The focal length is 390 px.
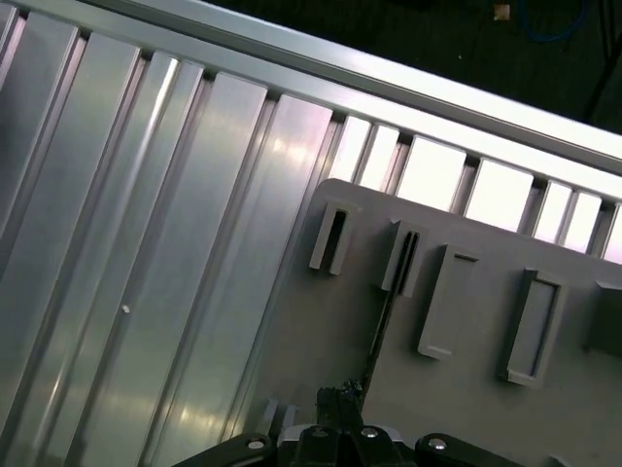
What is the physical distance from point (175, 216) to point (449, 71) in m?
1.020

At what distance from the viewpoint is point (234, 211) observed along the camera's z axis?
0.217 meters

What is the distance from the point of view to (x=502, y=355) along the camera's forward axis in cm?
20.2

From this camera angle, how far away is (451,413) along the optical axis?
204 mm

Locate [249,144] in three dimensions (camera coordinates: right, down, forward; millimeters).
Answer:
(-34, -54, 219)

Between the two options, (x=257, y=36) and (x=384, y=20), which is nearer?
(x=257, y=36)

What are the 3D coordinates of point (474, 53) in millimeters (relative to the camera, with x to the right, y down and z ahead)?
(443, -499, 1025)

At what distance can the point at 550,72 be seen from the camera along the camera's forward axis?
40.23 inches

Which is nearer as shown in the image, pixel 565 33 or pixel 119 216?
pixel 119 216

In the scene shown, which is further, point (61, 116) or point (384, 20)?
point (384, 20)

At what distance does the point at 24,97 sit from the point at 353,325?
22.8 centimetres

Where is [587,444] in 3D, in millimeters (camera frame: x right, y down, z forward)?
(147, 108, 201)

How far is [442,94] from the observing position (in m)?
0.214

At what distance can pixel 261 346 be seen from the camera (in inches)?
8.41

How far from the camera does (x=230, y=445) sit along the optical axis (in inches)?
4.18

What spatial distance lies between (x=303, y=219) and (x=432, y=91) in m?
0.101

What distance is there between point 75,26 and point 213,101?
9.3 cm

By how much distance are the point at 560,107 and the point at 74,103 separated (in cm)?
116.5

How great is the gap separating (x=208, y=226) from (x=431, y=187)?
126 millimetres

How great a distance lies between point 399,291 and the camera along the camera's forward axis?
0.620ft

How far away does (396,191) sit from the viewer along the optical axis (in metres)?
0.215
